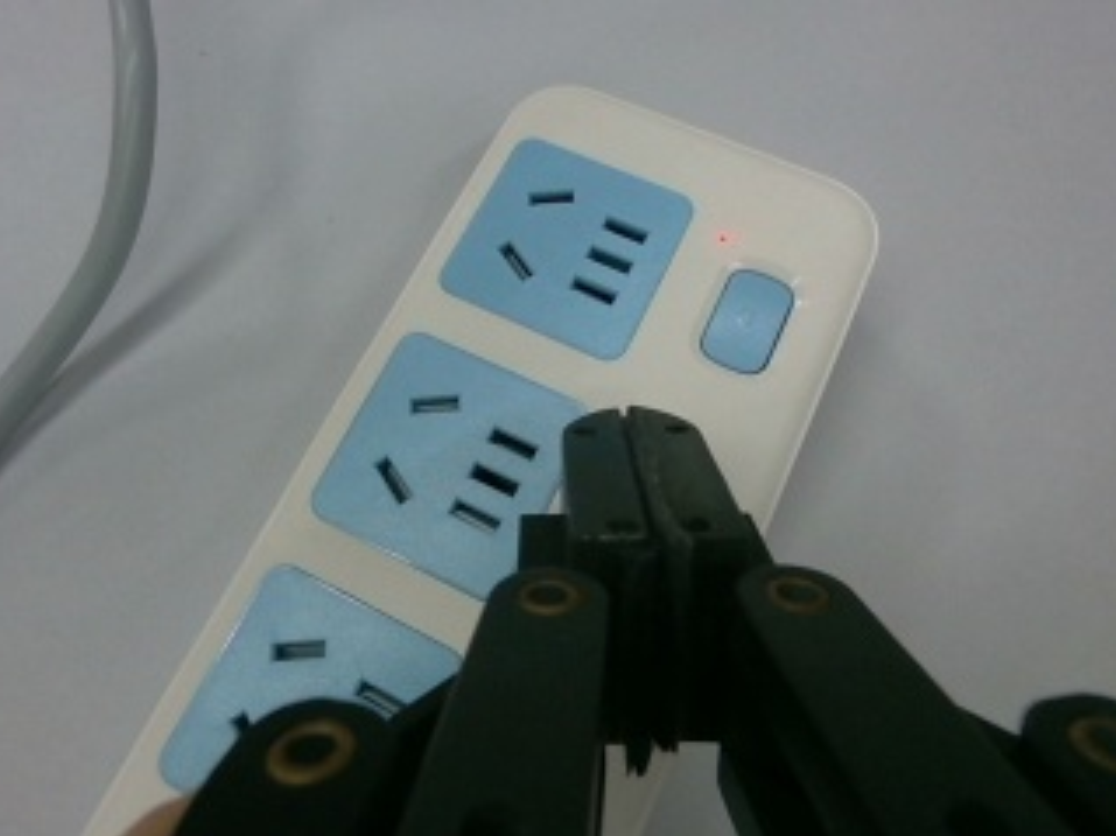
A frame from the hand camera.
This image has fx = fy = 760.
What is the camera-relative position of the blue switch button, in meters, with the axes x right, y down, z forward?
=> (0.029, -0.013, 0.123)
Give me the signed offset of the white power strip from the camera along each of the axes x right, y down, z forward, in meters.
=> (0.013, -0.025, 0.127)
